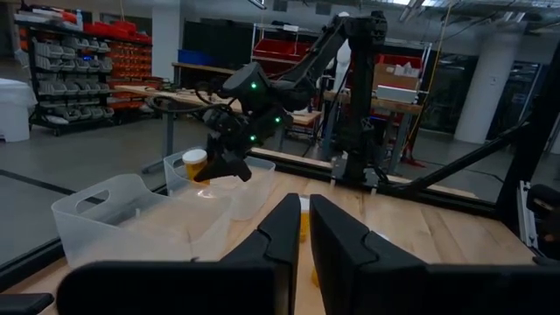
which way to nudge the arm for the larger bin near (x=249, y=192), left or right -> left
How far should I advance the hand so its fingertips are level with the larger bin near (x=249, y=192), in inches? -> 15.1
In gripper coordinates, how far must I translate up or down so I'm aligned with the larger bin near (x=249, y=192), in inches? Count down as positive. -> 7.3
